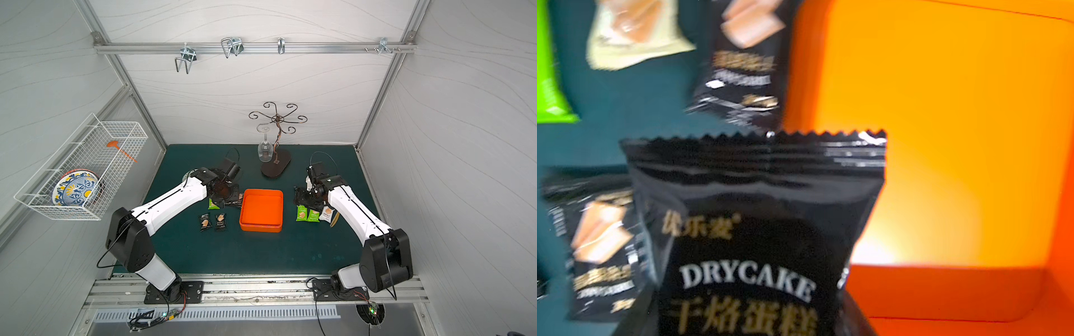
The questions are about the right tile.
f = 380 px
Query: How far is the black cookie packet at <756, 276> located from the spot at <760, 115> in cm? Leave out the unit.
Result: 13.1
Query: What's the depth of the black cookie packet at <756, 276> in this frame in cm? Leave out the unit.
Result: 7.6
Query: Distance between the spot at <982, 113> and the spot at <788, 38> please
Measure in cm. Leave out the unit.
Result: 12.3
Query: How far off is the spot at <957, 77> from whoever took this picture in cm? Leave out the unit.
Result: 22.6
